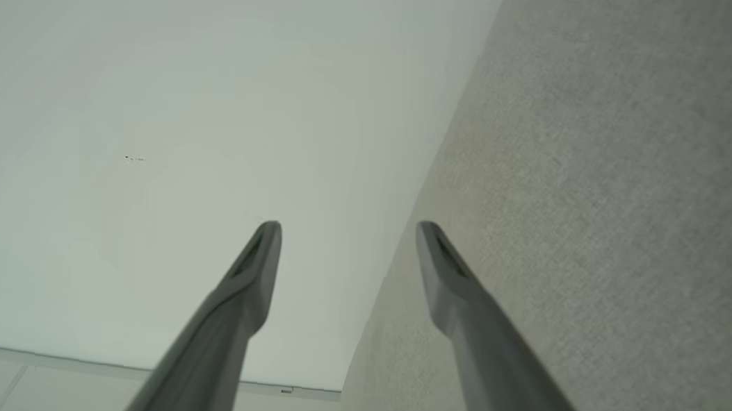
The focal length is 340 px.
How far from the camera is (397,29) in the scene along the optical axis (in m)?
0.54

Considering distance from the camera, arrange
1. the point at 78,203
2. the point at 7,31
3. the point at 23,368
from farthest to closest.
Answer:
the point at 23,368 > the point at 78,203 > the point at 7,31

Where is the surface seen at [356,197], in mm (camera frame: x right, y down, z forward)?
(-21, -17, 705)

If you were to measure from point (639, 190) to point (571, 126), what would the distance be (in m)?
0.06

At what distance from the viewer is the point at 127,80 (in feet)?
1.83

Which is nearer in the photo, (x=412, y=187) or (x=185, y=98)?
(x=185, y=98)

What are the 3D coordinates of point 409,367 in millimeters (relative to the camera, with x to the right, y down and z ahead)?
(47, 175, 363)

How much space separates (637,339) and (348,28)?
0.53 meters

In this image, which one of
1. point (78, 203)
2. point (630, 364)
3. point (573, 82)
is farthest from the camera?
point (78, 203)

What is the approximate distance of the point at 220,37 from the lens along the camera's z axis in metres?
0.53

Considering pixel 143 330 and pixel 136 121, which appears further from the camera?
pixel 143 330

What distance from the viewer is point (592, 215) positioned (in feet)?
0.61

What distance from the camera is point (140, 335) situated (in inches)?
36.94

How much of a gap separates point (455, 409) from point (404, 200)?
1.576 feet

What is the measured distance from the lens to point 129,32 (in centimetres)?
52.1

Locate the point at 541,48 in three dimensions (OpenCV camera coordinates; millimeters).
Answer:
(131, -117, 259)

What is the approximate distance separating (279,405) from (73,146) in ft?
3.04

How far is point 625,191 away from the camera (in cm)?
17.0

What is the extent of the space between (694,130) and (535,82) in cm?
12.8

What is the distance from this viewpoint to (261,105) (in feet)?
1.95

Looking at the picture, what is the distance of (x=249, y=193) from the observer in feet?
2.27

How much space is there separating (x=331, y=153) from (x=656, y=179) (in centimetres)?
53.8

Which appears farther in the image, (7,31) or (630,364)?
(7,31)
